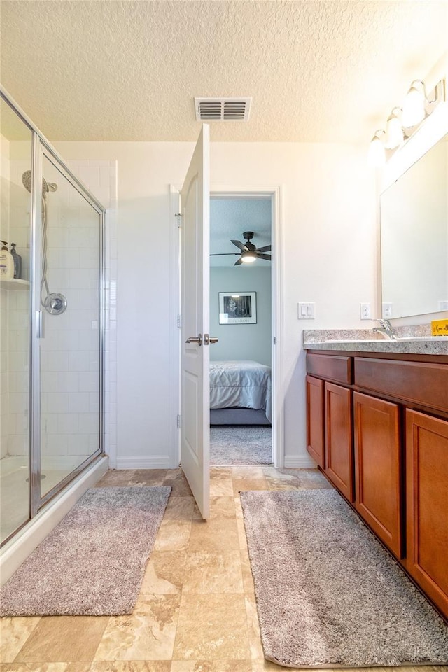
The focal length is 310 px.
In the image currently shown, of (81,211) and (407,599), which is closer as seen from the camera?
(407,599)

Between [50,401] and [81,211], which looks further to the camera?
[81,211]

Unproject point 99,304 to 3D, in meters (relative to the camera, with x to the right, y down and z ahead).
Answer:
(-0.87, -0.22, 2.19)

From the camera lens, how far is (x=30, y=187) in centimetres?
162

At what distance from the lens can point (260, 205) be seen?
3389mm

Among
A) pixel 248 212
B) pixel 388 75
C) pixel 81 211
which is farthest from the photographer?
pixel 248 212

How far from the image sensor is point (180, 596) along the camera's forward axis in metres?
1.04

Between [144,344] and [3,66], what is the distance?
1.69m

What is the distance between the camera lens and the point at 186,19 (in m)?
1.40

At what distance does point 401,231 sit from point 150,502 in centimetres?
220

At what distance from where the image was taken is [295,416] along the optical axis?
2.21m

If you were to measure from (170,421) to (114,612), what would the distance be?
1256mm

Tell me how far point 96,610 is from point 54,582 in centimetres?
23

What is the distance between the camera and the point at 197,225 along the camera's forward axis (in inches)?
64.9

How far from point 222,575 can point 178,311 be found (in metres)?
1.53

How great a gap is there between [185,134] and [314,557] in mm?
2526

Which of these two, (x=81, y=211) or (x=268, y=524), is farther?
(x=81, y=211)

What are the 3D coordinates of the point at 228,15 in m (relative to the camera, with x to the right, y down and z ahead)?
(0.02, -1.43, 1.39)

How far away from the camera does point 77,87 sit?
1756 mm

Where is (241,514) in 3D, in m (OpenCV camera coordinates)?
(0.09, 0.89, 1.56)

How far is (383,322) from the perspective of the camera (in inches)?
78.4

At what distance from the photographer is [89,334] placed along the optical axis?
2.11 meters

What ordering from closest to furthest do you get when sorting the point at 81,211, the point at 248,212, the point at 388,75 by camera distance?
the point at 388,75, the point at 81,211, the point at 248,212
